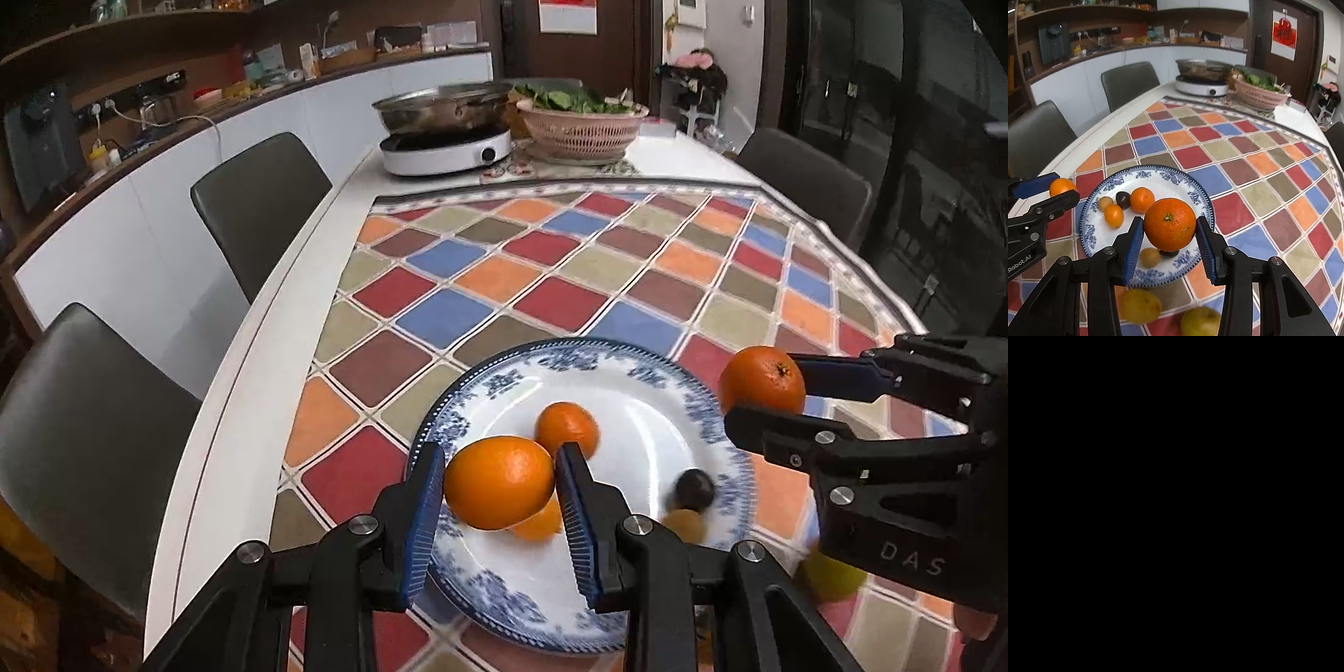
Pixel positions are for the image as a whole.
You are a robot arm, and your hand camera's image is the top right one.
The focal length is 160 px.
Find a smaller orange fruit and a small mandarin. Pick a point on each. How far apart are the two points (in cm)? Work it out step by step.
Smaller orange fruit: pixel (1113, 215), depth ≈ 22.4 cm
Small mandarin: pixel (1142, 200), depth ≈ 23.5 cm
Offset in the image plane ≈ 4.8 cm
Depth offset = 23.5 - 22.4 = 1.1 cm
Straight-line distance = sqrt(offset in the image plane^2 + depth offset^2) = sqrt(4.8^2 + 1.1^2) = 4.9 cm
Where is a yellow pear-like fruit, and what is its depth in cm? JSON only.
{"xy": [1140, 306], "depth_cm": 12.7}
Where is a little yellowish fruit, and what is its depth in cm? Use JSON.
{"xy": [1105, 203], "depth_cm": 24.3}
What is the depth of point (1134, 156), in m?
0.355
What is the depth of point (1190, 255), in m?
0.197
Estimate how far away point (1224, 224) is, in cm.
23.7
